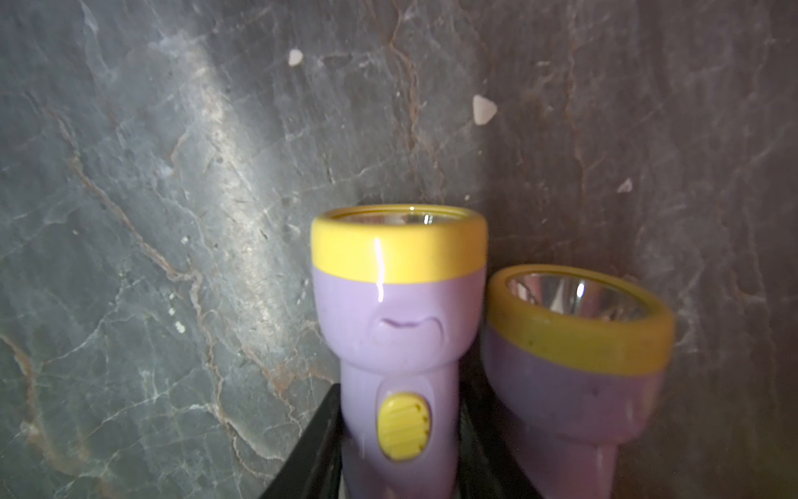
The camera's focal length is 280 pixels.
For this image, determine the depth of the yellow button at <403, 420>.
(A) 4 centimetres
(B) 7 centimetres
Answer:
B
